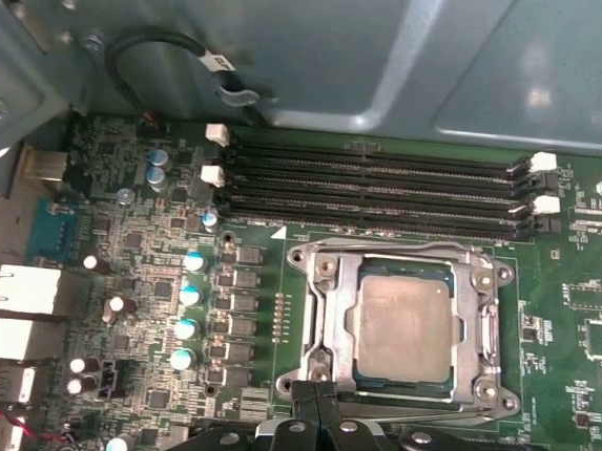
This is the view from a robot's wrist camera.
Which is farther from the spot the photo was taken from, the surface at (x=323, y=414) or the surface at (x=63, y=121)? Return JSON.
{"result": "surface at (x=63, y=121)"}
What is the Euclidean distance between the silvery cpu cover at (x=399, y=258) and the dull grey cpu at (x=405, y=327) (millimeters)? Return JSON.
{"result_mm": 30}
Measure how far the surface at (x=236, y=387) and the surface at (x=376, y=240) are from each other. Answer in millimeters. Return JSON.
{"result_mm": 89}
What's the camera's distance to the silvery cpu cover at (x=399, y=258) (millimeters)? Return JSON.
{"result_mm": 186}
What's the camera depth reading for the surface at (x=308, y=63) (millimeters)? Return JSON.
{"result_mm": 166}
Please estimate how far the surface at (x=235, y=72) lies from the surface at (x=63, y=121). Answer in millimeters. Return JSON.
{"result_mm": 89}
How far does the dull grey cpu at (x=405, y=327) lie from the point of view of this shot (millimeters)? Return JSON.
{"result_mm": 174}
